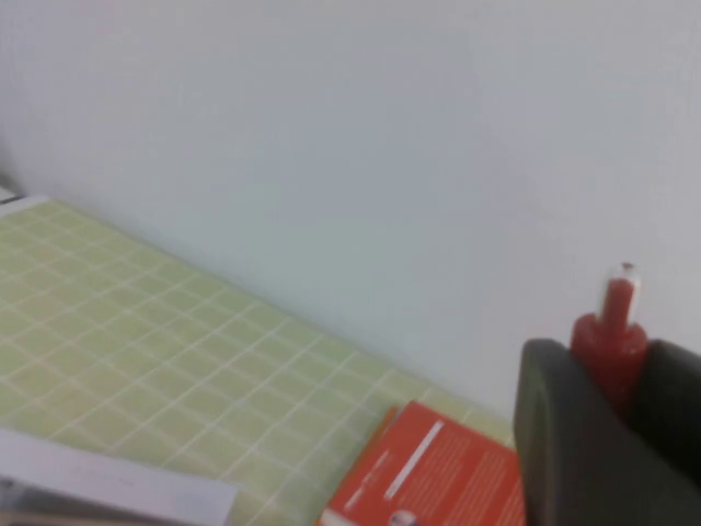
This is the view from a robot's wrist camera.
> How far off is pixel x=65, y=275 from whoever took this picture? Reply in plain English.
About 80.0 centimeters from the camera.
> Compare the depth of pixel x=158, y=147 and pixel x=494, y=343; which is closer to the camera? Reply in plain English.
Pixel x=494, y=343 is closer.
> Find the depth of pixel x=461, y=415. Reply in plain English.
It's 69.7 centimeters away.
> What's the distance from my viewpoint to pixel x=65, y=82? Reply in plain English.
It's 82.2 centimeters away.
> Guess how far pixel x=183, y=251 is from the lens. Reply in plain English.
Its depth is about 84.8 centimeters.
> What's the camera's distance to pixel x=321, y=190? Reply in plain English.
Looks like 68.7 centimeters.
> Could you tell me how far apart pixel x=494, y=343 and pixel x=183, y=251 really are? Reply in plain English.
Roughly 41.3 centimeters.
